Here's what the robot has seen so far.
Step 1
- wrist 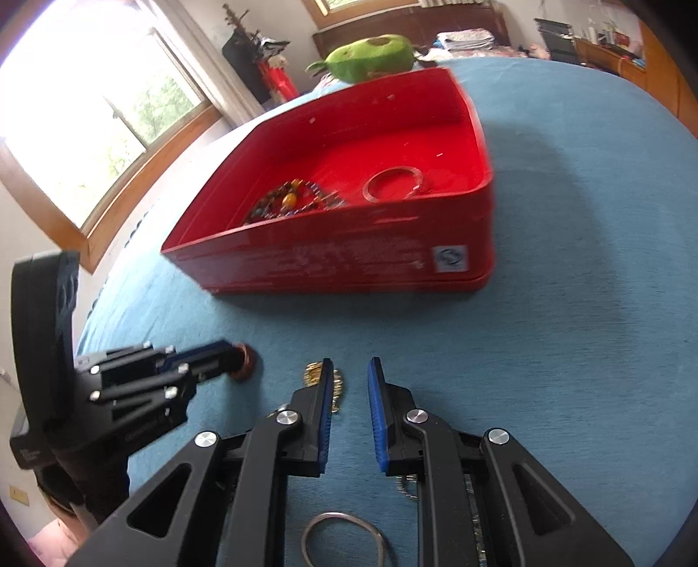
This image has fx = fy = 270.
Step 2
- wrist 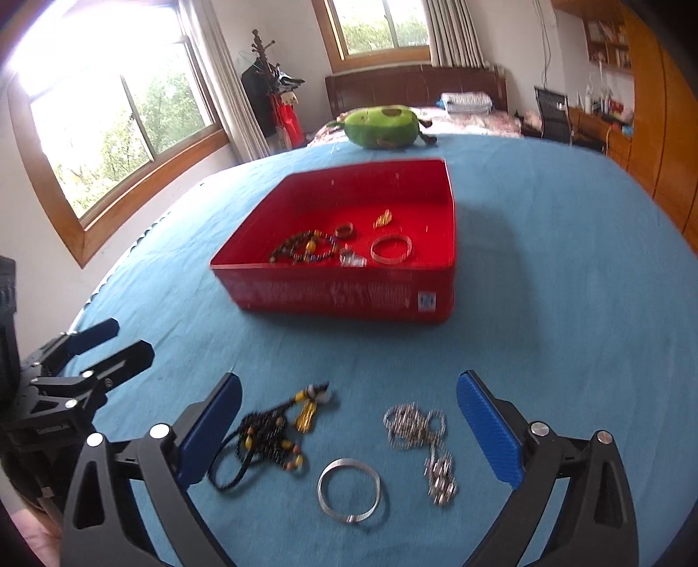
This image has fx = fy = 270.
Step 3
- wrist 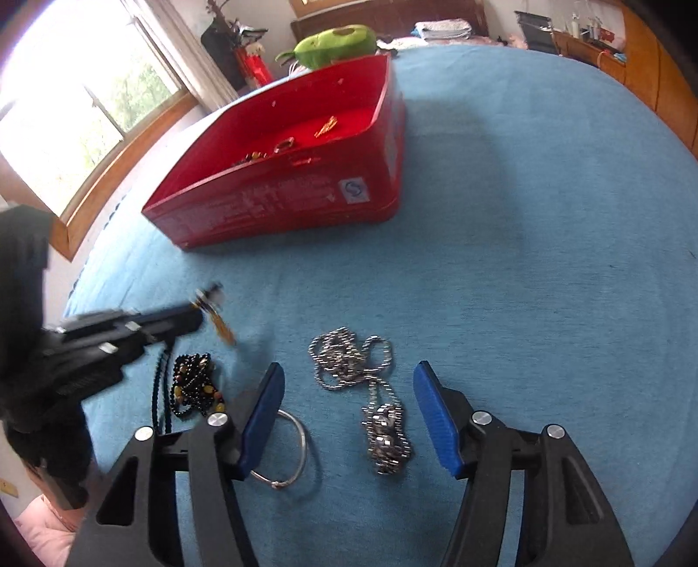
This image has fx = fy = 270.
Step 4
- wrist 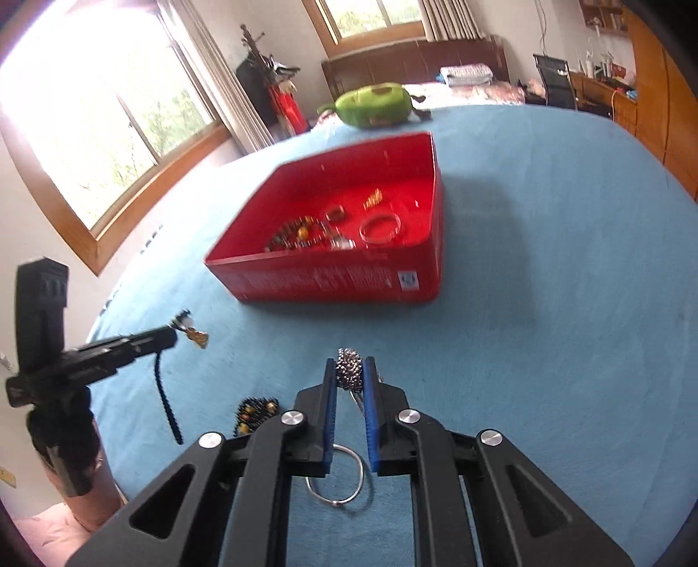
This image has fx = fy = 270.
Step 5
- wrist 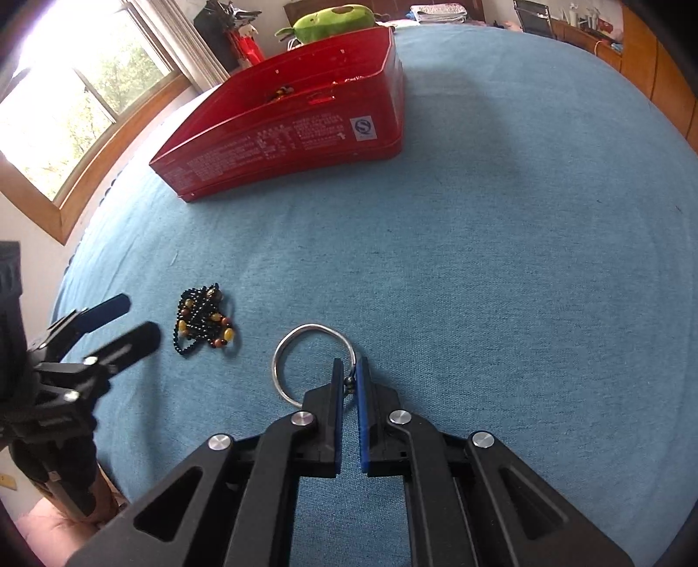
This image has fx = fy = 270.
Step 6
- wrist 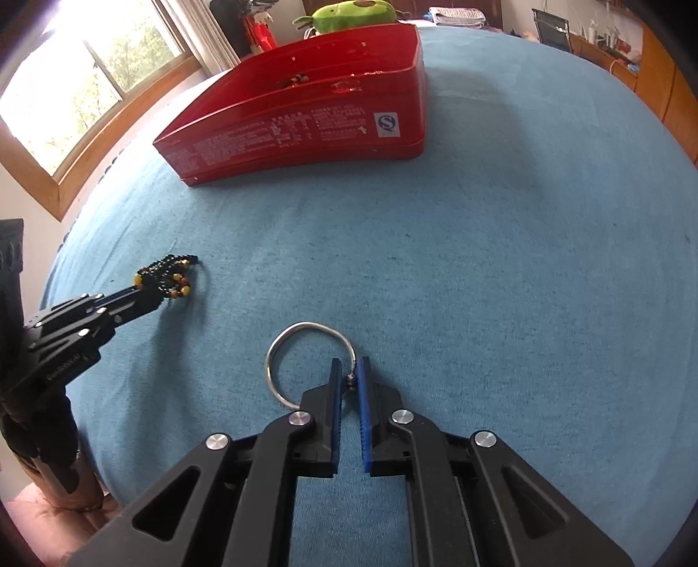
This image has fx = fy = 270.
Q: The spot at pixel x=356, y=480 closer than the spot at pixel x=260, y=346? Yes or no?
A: yes
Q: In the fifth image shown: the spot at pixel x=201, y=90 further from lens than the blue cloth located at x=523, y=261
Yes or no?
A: yes
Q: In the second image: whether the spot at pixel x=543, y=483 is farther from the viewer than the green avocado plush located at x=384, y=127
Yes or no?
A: no
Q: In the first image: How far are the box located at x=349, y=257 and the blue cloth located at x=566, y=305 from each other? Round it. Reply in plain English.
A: The distance is about 0.12 metres.
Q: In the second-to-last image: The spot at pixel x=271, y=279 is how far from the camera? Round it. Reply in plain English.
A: About 0.17 metres from the camera.
